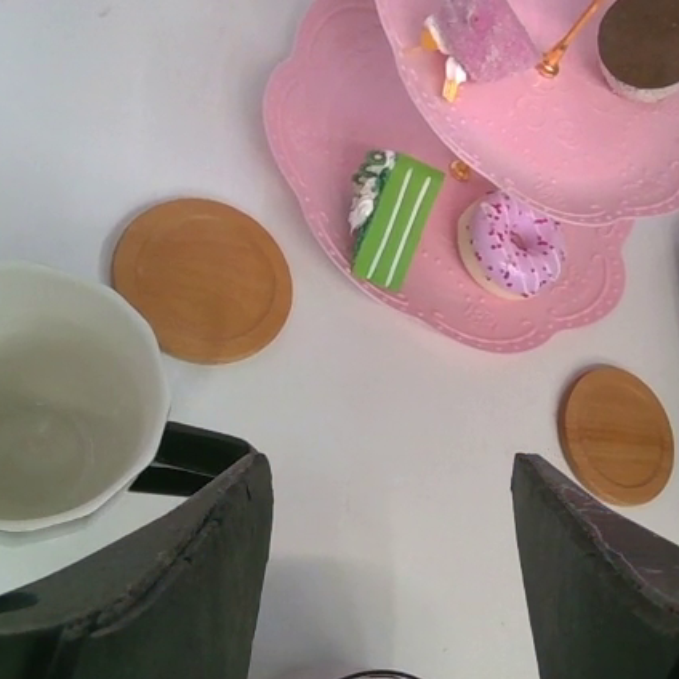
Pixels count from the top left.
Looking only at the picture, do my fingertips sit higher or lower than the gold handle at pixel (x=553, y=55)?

lower

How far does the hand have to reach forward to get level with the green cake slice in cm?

~24 cm

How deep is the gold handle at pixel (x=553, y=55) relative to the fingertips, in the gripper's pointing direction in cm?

~27 cm

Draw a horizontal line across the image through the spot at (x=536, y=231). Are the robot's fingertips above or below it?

below

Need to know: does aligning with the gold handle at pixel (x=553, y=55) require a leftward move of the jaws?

no

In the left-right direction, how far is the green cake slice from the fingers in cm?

right by 1 cm

